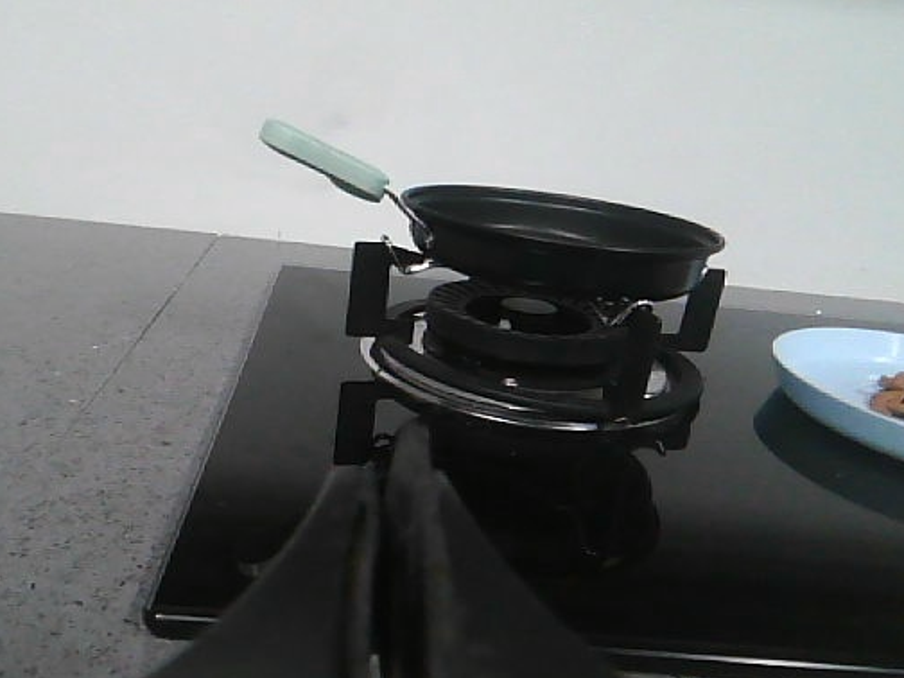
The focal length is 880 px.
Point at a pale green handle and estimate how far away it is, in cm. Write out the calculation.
Position in the image: (325, 156)
Opposite edges: (263, 129), (385, 192)
Span in pixels = √((385 - 263)² + (192 - 129)²) = 137 px
Physical span ≈ 6.0 cm
Depth = focal length × physical span / span in pixels = 880 × 6.0 / 137 = 38.5 cm
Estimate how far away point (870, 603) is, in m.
0.30
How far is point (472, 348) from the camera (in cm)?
43.5
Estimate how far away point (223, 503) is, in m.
0.32
